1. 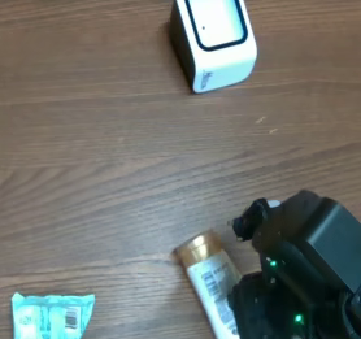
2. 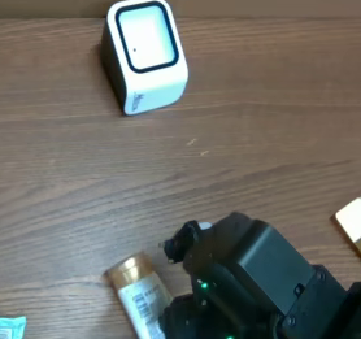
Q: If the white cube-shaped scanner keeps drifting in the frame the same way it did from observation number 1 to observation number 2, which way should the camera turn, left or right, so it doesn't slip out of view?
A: left
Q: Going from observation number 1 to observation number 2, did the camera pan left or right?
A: right
